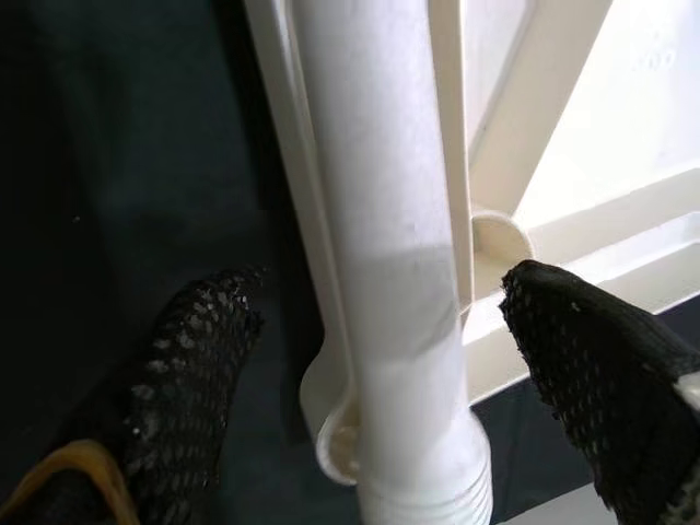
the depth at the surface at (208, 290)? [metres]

0.087 m

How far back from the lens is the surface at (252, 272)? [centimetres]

10.1 cm

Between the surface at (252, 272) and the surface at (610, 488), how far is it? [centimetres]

8.1 cm

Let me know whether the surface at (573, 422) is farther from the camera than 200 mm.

no

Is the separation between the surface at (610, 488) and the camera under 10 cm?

yes

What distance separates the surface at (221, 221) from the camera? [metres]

0.155 m

